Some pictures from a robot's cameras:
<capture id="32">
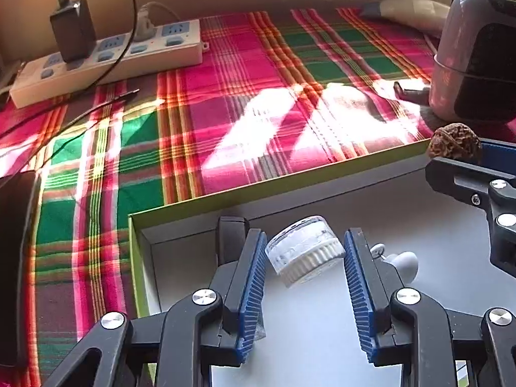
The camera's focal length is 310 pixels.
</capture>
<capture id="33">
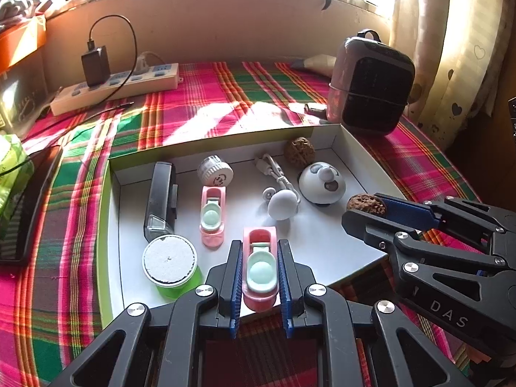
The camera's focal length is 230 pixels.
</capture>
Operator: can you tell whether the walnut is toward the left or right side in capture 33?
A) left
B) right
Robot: B
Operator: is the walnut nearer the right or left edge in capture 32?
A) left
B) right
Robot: B
